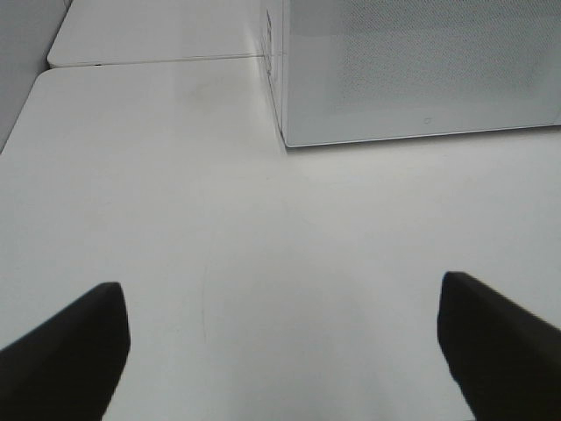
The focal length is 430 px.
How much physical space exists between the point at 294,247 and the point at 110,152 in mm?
269

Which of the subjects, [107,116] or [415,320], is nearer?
[415,320]

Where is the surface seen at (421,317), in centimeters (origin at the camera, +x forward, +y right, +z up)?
(39.2, 12.8, -11.3)

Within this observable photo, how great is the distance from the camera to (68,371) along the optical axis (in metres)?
0.09

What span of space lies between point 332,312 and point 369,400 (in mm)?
78

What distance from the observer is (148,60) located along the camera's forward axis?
2.255ft

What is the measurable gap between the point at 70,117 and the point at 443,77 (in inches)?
18.72

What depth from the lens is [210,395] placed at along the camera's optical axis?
1.137ft

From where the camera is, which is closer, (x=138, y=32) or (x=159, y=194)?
(x=159, y=194)

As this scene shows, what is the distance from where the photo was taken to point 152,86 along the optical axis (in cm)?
64.0

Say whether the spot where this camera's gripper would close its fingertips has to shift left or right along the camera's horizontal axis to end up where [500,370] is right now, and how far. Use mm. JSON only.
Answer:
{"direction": "right", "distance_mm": 47}

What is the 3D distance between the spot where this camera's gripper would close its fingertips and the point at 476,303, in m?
0.05

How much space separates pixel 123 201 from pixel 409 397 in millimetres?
347

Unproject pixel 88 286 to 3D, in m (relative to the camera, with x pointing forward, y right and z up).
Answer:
(0.413, -0.181, -0.090)

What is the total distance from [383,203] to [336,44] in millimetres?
179

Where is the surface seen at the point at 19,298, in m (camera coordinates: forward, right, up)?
(0.404, -0.240, -0.099)

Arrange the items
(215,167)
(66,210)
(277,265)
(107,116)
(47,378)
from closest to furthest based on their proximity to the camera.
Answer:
1. (47,378)
2. (277,265)
3. (66,210)
4. (215,167)
5. (107,116)

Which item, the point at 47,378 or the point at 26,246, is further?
the point at 26,246

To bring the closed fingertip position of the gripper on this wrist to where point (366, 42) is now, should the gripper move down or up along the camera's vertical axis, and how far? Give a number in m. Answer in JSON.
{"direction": "up", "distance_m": 0.182}

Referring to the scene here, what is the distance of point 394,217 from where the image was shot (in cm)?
47.1

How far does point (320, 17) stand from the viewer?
414 mm

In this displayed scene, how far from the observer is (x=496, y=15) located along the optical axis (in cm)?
43.4

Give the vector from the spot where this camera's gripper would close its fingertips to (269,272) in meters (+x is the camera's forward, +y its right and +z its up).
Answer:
(0.302, -0.009, -0.047)

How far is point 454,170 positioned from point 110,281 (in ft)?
1.31

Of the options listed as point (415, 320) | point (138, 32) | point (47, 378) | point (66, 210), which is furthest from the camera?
point (138, 32)

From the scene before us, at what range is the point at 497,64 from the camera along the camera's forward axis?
1.571 feet

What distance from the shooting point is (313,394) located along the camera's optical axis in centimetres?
34.7
